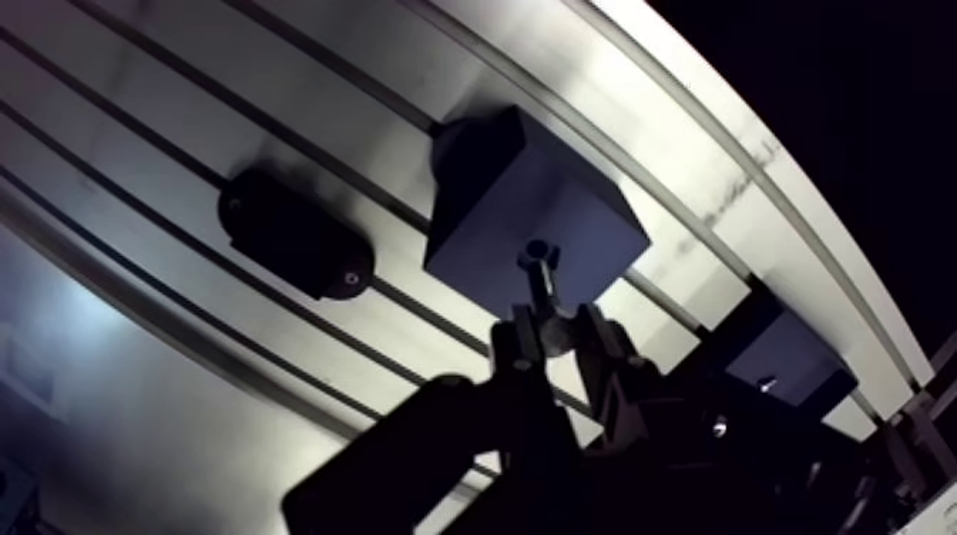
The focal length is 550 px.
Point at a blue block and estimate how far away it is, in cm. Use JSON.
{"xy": [492, 199], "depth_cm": 22.7}
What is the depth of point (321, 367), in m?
0.372
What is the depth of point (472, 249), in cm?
24.0
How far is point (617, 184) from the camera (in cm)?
29.4
